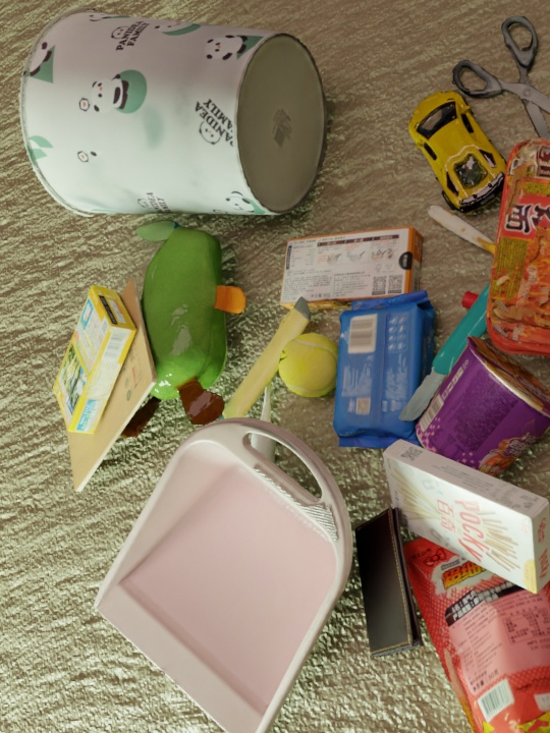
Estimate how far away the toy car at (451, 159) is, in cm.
94.5
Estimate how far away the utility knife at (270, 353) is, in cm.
97.0
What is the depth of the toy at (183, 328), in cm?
101.6
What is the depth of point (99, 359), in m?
1.000
